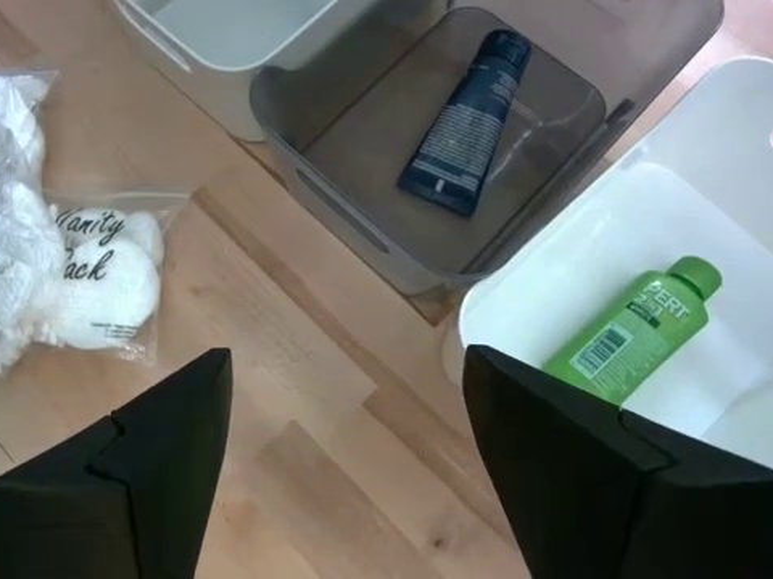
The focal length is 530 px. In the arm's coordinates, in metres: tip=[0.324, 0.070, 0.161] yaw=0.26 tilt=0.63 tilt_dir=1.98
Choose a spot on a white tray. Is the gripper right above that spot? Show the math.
White tray: pixel (762, 209)
Going straight down, the gripper lands at: (364, 407)
Gap right in the picture ≈ 0.211 m
Gap up in the picture ≈ 0.100 m
Picture right, in the arm's axes = (cos(yaw), sin(yaw)) = (cos(0.26), sin(0.26)) = (0.966, 0.257)
Picture up, in the arm's axes = (-sin(yaw), cos(yaw)) = (-0.257, 0.966)
Move = gap right × picture right + gap up × picture up = 0.211 × (0.966, 0.257) + 0.100 × (-0.257, 0.966) = (0.178, 0.151) m
New position = tip + move = (0.324, 0.070) + (0.178, 0.151) = (0.502, 0.221) m
Distance to move = √(0.178² + 0.151²) = 0.233 m
Lined up (within 0.02 m)? 0.233 ≥ 0.02, so no
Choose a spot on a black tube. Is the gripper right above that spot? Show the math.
Black tube: pixel (464, 119)
Going straight down, the gripper lands at: (364, 407)
Gap right in the picture ≈ 0.059 m
Gap up in the picture ≈ 0.156 m
Picture right, in the arm's axes = (cos(yaw), sin(yaw)) = (cos(0.26), sin(0.26)) = (0.966, 0.257)
Picture up, in the arm's axes = (-sin(yaw), cos(yaw)) = (-0.257, 0.966)
Move = gap right × picture right + gap up × picture up = 0.059 × (0.966, 0.257) + 0.156 × (-0.257, 0.966) = (0.017, 0.166) m
New position = tip + move = (0.324, 0.070) + (0.017, 0.166) = (0.341, 0.236) m
Distance to move = √(0.017² + 0.166²) = 0.167 m
Lined up (within 0.02 m)? 0.167 ≥ 0.02, so no
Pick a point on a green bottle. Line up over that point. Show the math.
Green bottle: pixel (643, 328)
Going straight down, the gripper lands at: (364, 407)
Gap right in the picture ≈ 0.134 m
Gap up in the picture ≈ 0.036 m
Picture right, in the arm's axes = (cos(yaw), sin(yaw)) = (cos(0.26), sin(0.26)) = (0.966, 0.257)
Picture up, in the arm's axes = (-sin(yaw), cos(yaw)) = (-0.257, 0.966)
Move = gap right × picture right + gap up × picture up = 0.134 × (0.966, 0.257) + 0.036 × (-0.257, 0.966) = (0.120, 0.069) m
New position = tip + move = (0.324, 0.070) + (0.120, 0.069) = (0.444, 0.139) m
Distance to move = √(0.120² + 0.069²) = 0.138 m
Already lined up (within 0.02 m)? 0.138 ≥ 0.02, so no
